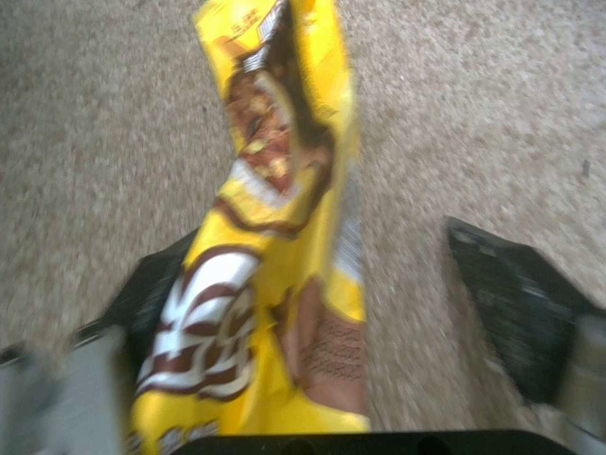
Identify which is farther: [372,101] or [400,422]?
[372,101]

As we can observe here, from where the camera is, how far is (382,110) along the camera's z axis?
14.5 centimetres

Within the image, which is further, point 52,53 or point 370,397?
point 52,53

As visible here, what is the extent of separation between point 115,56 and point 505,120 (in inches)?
7.48

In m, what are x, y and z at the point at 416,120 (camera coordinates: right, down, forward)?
(0.052, -0.037, 0.145)

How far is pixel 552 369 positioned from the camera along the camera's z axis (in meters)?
0.077

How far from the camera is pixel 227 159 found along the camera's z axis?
0.133 metres

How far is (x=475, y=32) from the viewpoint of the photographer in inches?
6.54

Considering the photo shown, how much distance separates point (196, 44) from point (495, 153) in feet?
0.489

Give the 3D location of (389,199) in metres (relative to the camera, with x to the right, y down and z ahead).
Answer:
(0.036, -0.009, 0.130)

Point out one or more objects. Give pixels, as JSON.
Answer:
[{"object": "yellow snack wrapper", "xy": [277, 253]}]

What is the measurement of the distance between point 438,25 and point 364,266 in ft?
0.379

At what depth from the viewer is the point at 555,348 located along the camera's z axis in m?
0.077

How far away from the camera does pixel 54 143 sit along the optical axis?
0.130 metres

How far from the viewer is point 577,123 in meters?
0.148

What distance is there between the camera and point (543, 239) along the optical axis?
12.6 centimetres

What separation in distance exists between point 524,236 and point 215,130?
136mm
